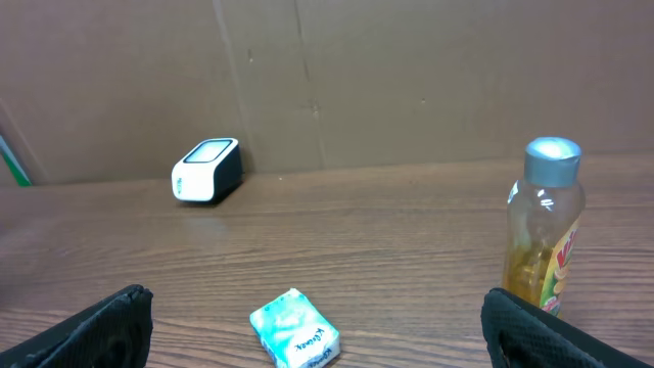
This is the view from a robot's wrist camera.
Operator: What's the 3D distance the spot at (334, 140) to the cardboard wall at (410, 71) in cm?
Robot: 18.0cm
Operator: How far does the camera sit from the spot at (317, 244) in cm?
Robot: 43.2cm
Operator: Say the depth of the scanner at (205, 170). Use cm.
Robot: 55.4cm
